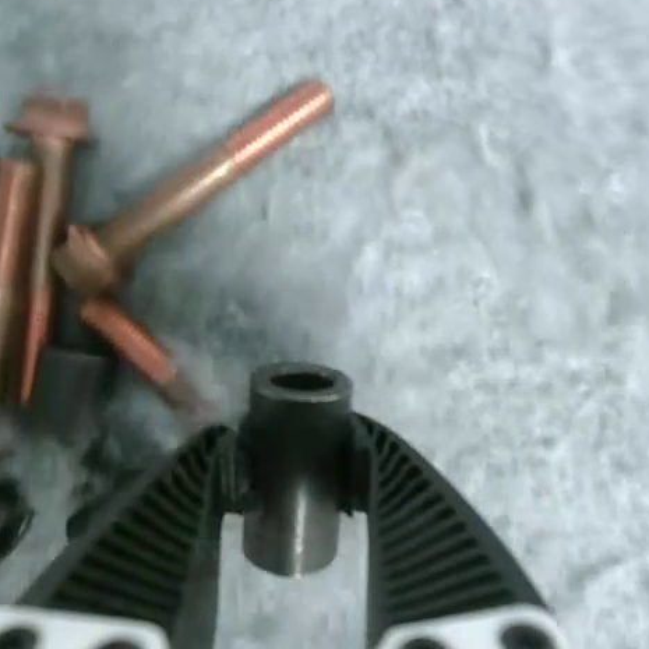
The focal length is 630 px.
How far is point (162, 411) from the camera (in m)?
0.153
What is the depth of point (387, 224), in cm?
15.0
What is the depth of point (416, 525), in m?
0.094
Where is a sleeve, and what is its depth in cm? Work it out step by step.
Location: (289, 512)
Opposite edges: (293, 363), (304, 572)
Size in the image = √((304 − 293)² + (572 − 363)²) = 209 px
Actual size ≈ 4.0 cm
Distance = focal length × actual size / size in the image = 630 × 4.0 / 209 = 12.1 cm
